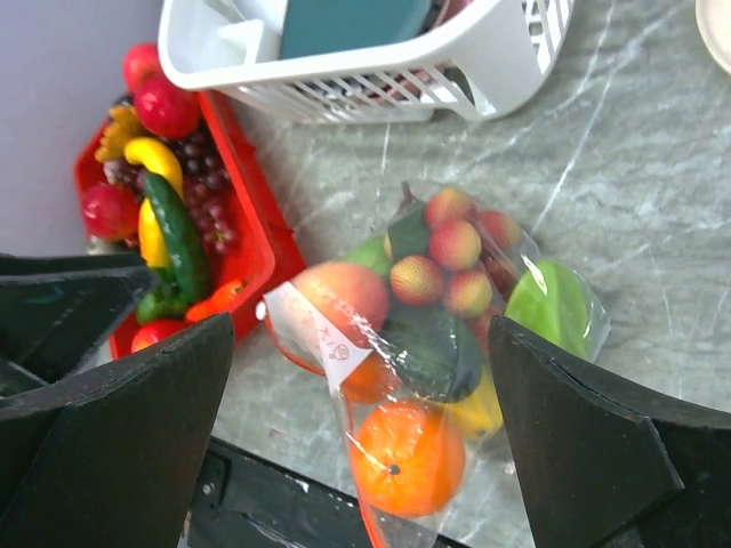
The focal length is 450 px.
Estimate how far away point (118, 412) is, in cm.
8.6
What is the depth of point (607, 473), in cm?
7.4
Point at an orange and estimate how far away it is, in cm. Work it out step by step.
Pixel: (409, 457)
Edge pixels: (406, 401), (411, 517)
Span in pixels = sqrt((411 - 406)^2 + (517 - 401)^2) = 116 px
Real span ≈ 7.0 cm
Depth = focal length * real span / span in pixels = 450 * 7.0 / 116 = 27.2 cm
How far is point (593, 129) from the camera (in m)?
0.376
